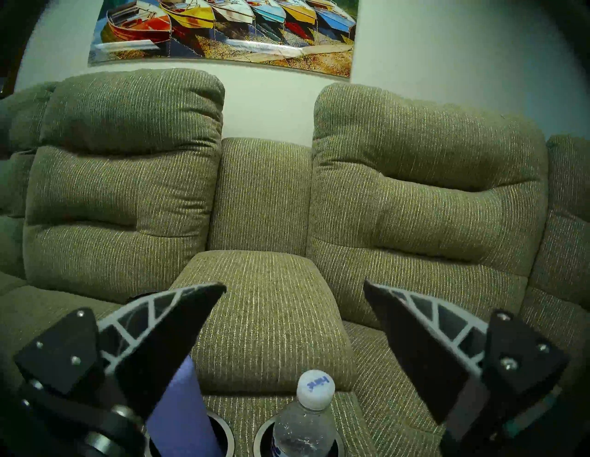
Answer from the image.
How far does point (202, 391) lie from the point of view of this shot, in inches? Answer: 10.9 in.
farther from camera: point (345, 443) than point (161, 270)? Answer: No.
What is the depth value of point (485, 273), in inches? Answer: 19.5 in.
How far away from the viewer does point (391, 227) sit, in inches? Answer: 22.4 in.
